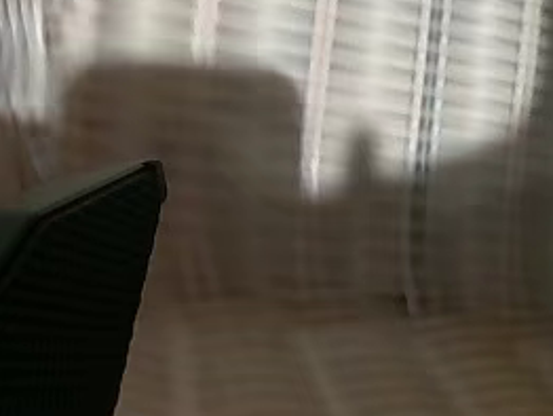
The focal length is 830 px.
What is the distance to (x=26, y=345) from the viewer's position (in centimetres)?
8.1

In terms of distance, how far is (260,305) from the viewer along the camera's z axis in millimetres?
161

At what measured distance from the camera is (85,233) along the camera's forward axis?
0.092m

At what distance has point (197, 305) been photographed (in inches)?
6.16
